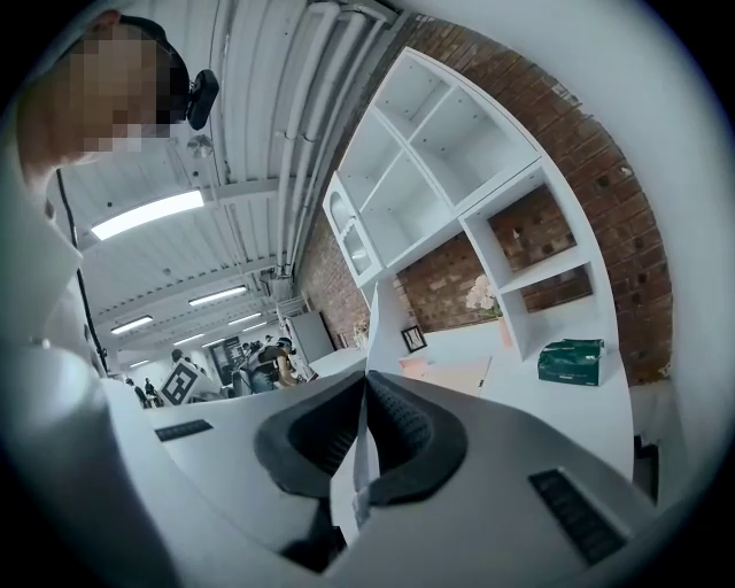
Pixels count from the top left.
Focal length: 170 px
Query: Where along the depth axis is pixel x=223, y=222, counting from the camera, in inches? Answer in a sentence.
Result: The z-distance from the camera to pixel x=223, y=222 is 75.6 in.
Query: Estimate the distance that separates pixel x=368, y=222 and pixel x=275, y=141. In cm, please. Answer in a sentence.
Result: The distance separating pixel x=368, y=222 and pixel x=275, y=141 is roughly 153.1 cm.
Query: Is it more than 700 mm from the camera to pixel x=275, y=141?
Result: yes
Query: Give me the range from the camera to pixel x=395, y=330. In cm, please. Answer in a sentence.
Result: From the lens, pixel x=395, y=330 is about 106.6 cm away.
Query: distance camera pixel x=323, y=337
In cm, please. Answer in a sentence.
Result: The estimated depth of pixel x=323, y=337 from the camera is 291.6 cm.
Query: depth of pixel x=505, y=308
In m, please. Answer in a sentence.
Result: Along the camera's viewing axis, pixel x=505, y=308 is 0.421 m out.
